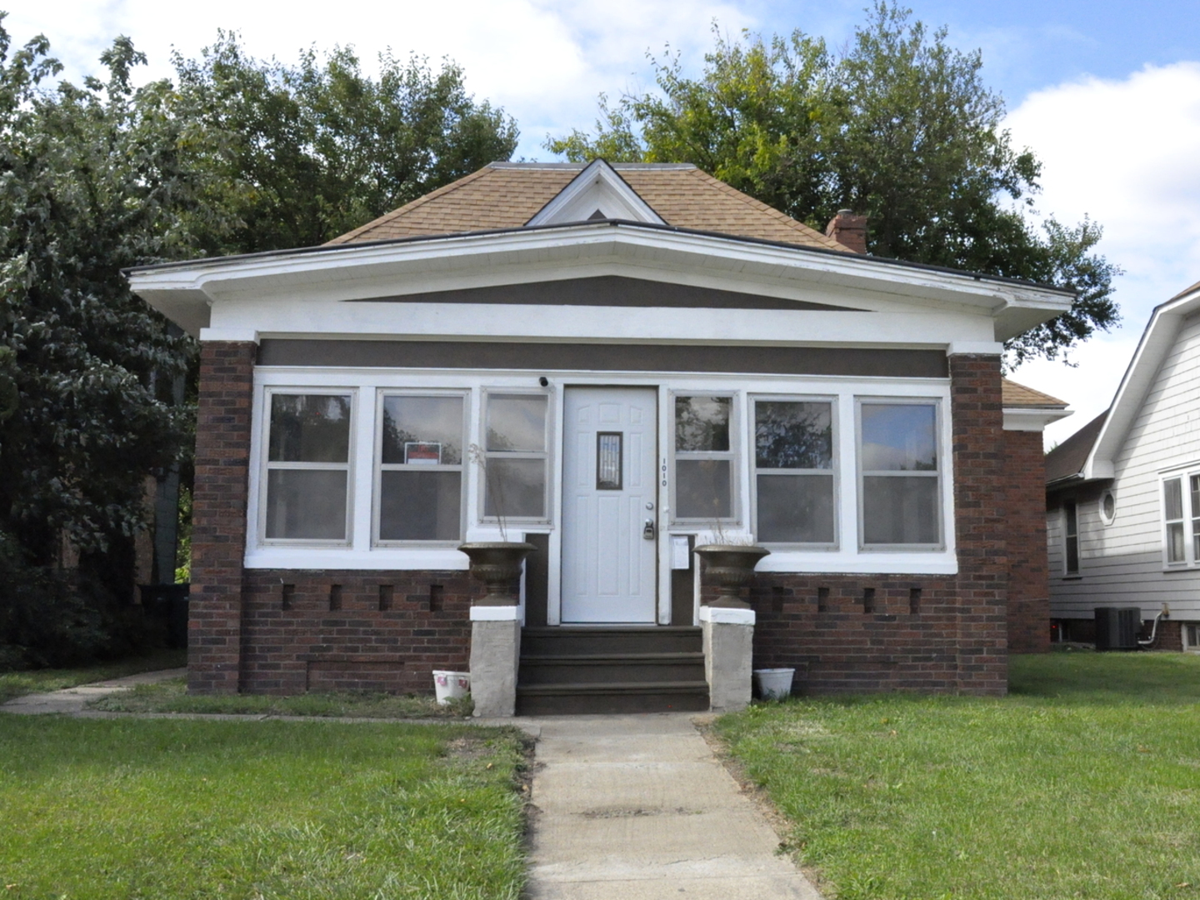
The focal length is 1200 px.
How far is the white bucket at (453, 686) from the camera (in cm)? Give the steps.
Endpoints: (434, 687), (470, 687)
Actual span ≈ 28.9 cm
Span in the image = 470 - 434 = 36 px
Depth = focal length · actual span / span in the image = 1200 · 28.9 / 36 = 963.3 cm
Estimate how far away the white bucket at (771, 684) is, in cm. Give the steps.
Endpoints: (753, 672), (794, 672)
Actual span ≈ 34.6 cm
Span in the image = 794 - 753 = 41 px
Depth = focal length · actual span / span in the image = 1200 · 34.6 / 41 = 1012.7 cm
